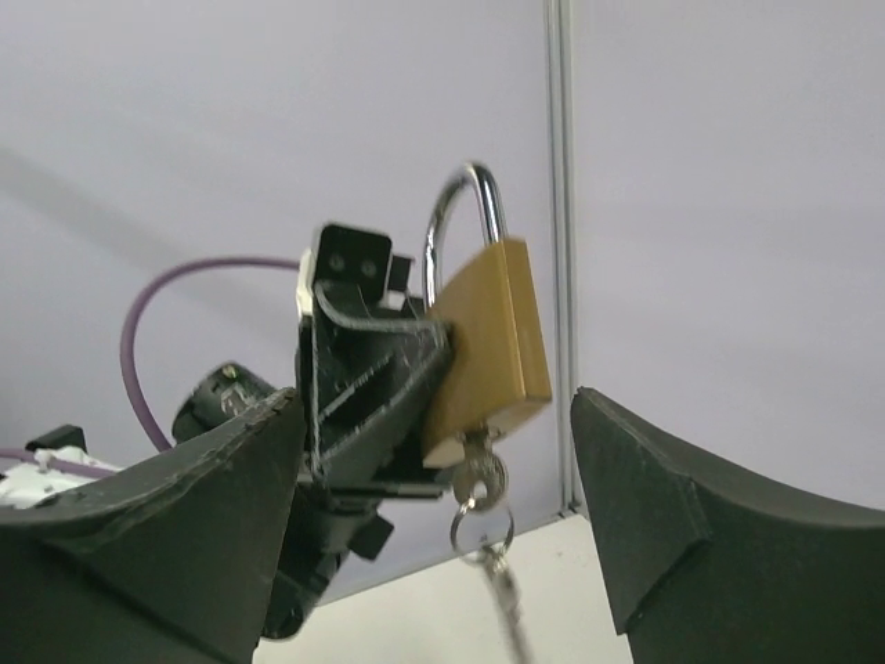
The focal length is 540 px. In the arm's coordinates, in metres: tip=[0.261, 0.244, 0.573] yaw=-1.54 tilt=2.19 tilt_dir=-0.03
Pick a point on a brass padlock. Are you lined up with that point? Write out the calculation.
Brass padlock: pixel (495, 388)
Going straight down, the gripper lands at: (447, 488)
Gap right in the picture ≈ 0.015 m
Gap up in the picture ≈ -0.005 m (measured in the arm's xy plane; from this camera angle, the point appears above the landing spot)
Picture right, in the arm's axes = (cos(yaw), sin(yaw)) = (cos(-1.54), sin(-1.54)) = (0.031, -1.000)
Picture up, in the arm's axes = (-sin(yaw), cos(yaw)) = (1.000, 0.031)
Move = gap right × picture right + gap up × picture up = 0.015 × (0.031, -1.000) + (-0.005) × (1.000, 0.031) = (-0.005, -0.015) m
Target = tip + move = (0.261, 0.244) + (-0.005, -0.015) = (0.256, 0.229) m
Distance to move = √((-0.005)² + (-0.015)²) = 0.016 m
Lined up (within 0.02 m)? 0.016 < 0.02, so yes
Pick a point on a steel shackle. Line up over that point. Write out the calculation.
Steel shackle: pixel (474, 176)
Going straight down, the gripper lands at: (447, 488)
Gap right in the picture ≈ 0.017 m
Gap up in the picture ≈ 0.049 m
Picture right, in the arm's axes = (cos(yaw), sin(yaw)) = (cos(-1.54), sin(-1.54)) = (0.031, -1.000)
Picture up, in the arm's axes = (-sin(yaw), cos(yaw)) = (1.000, 0.031)
Move = gap right × picture right + gap up × picture up = 0.017 × (0.031, -1.000) + 0.049 × (1.000, 0.031) = (0.050, -0.015) m
Target = tip + move = (0.261, 0.244) + (0.050, -0.015) = (0.311, 0.229) m
Distance to move = √(0.050² + (-0.015)²) = 0.052 m
Lined up already (within 0.02 m)? 0.052 ≥ 0.02, so no
